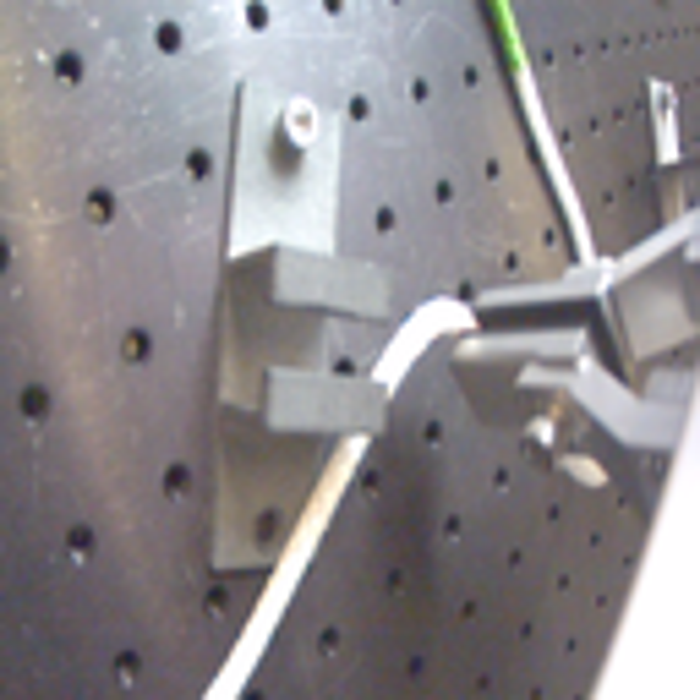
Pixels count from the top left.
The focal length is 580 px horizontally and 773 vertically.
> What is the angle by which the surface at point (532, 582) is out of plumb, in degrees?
90°
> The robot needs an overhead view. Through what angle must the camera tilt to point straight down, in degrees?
35°
